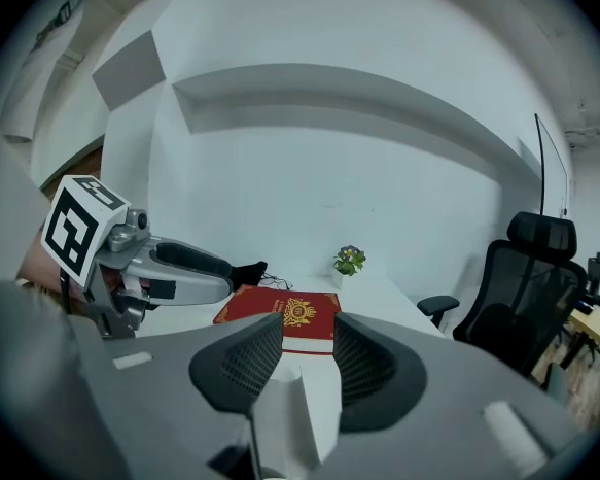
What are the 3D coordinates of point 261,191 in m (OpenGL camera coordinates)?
(-0.138, 0.175, -0.539)

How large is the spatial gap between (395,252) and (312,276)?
0.358 m

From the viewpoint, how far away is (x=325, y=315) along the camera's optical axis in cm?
32.4

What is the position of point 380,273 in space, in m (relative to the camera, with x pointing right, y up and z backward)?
(0.336, -0.142, -0.599)

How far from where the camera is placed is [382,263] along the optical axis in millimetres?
588

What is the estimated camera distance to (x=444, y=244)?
0.555 metres

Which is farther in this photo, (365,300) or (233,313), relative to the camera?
(365,300)

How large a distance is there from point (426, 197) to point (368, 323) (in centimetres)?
67.4

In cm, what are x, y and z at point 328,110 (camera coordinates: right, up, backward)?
(9.8, 46.1, -45.3)

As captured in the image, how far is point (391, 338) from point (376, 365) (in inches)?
0.64

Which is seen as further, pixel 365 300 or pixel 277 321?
pixel 365 300

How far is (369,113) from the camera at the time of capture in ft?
1.464

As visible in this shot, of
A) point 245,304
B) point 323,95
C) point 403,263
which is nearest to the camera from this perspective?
point 245,304

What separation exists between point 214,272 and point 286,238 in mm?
397

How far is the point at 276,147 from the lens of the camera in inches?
19.61

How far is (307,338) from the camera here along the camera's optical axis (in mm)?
262

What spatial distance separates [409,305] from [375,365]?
1.595ft

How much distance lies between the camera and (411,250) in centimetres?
56.9

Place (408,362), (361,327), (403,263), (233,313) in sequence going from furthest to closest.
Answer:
1. (403,263)
2. (233,313)
3. (361,327)
4. (408,362)

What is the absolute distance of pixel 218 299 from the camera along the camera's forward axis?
0.467 feet

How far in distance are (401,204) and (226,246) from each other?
70.9cm

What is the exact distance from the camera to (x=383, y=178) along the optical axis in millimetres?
508

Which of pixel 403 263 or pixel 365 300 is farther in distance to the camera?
pixel 403 263
